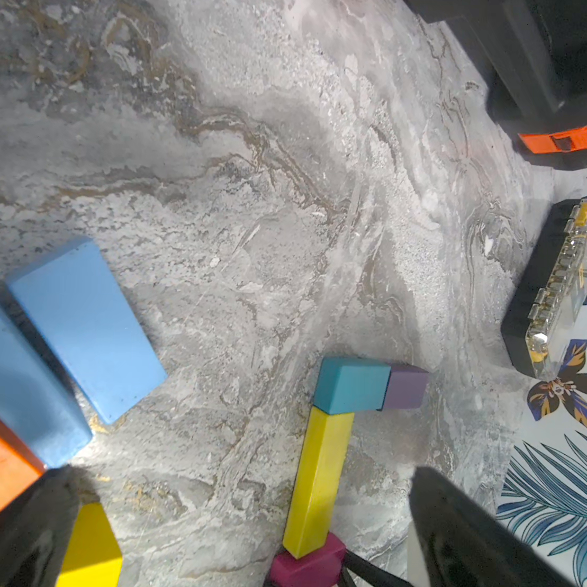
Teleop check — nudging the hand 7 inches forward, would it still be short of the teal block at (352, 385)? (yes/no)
No.
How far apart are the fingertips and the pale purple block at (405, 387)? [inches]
8.3
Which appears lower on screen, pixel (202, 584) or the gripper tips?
Pixel (202, 584).
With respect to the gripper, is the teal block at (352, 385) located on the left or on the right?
right
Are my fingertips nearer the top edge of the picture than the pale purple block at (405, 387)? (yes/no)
No.
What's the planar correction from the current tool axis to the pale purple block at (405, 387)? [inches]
4.8 right and 3.7 down
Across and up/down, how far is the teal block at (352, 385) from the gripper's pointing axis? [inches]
2.7 right and 2.5 down
